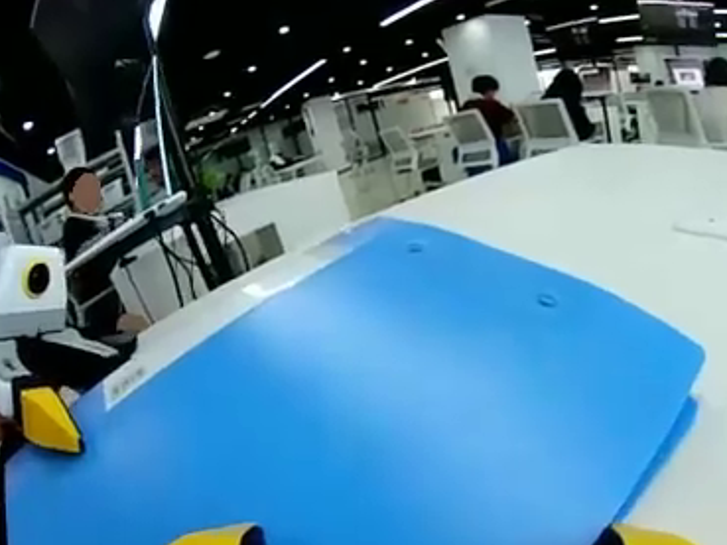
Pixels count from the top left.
distance from the blue folder at (365, 441) to the spot at (720, 117) is roughly 114.5 inches
The depth of the blue folder at (365, 441) is 5.7 inches.
Of the spot at (720, 117) and the spot at (434, 498), nearest the camera position is the spot at (434, 498).
From the camera's viewpoint, the closer of the spot at (196, 374) and the spot at (475, 351) is the spot at (475, 351).
The estimated depth of the spot at (627, 359) from the camera is 5.7 inches.
In this image, the depth of the spot at (655, 276) is roughly 9.6 inches.
The actual distance between the spot at (603, 439) and the spot at (655, 276) is close to 7.2 inches.
The spot at (603, 439) lies at roughly 4.7 inches from the camera.
